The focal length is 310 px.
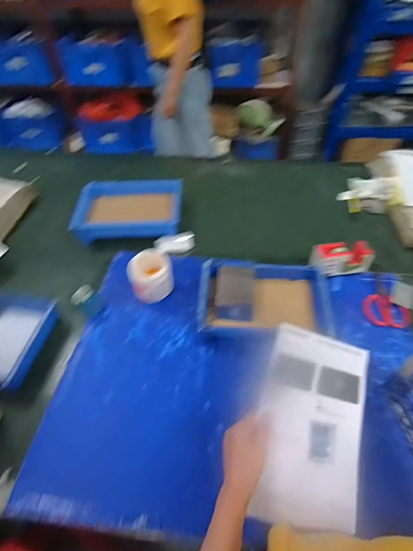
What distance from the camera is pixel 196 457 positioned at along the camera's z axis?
0.612 m

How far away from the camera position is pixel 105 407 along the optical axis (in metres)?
0.678

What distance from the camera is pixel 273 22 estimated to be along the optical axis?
189.7 centimetres

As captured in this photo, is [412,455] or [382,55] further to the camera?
[382,55]

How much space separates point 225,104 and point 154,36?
772 mm

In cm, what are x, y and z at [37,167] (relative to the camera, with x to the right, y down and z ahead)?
(-68.8, -44.0, 127.6)

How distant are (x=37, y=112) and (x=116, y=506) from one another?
2629mm

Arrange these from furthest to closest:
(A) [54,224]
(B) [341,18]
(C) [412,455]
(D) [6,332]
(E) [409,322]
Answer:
1. (B) [341,18]
2. (A) [54,224]
3. (D) [6,332]
4. (E) [409,322]
5. (C) [412,455]

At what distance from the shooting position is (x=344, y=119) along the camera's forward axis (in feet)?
6.774

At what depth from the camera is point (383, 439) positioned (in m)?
0.621

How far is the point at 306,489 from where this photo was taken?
1.632 ft

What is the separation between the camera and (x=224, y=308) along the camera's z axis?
78.0 cm

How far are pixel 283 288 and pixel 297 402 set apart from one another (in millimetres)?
348

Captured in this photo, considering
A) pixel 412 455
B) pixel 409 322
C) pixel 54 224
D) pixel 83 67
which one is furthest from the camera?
pixel 83 67

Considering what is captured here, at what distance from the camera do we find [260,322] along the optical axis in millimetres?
811

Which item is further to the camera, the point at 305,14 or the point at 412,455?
the point at 305,14

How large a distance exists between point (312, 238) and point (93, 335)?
706mm

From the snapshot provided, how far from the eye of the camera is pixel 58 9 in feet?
5.855

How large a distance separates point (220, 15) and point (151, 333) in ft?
7.175

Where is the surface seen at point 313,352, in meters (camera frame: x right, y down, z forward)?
(0.191, 0.138, 0.563)

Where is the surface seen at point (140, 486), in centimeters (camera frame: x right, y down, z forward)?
(-12.6, 39.9, 59.6)

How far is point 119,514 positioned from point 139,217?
797mm

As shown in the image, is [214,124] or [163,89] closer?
[163,89]
